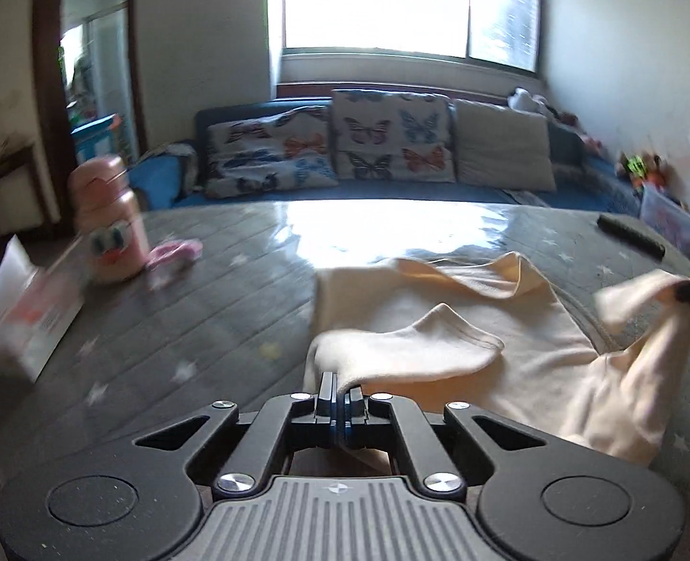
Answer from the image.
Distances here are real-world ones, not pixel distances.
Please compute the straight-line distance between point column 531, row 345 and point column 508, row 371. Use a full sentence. The distance of point column 531, row 345 from point column 508, row 371 is about 0.047 meters.
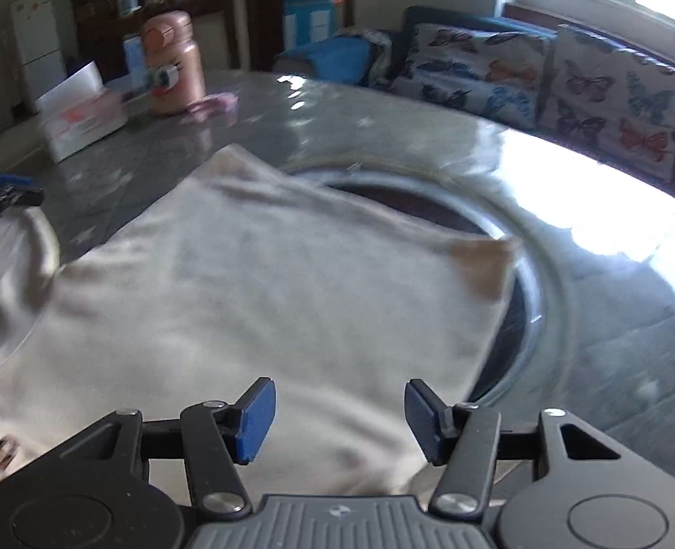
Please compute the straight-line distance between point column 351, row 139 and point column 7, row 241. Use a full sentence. The distance of point column 351, row 139 from point column 7, row 241 is about 0.377 meters.
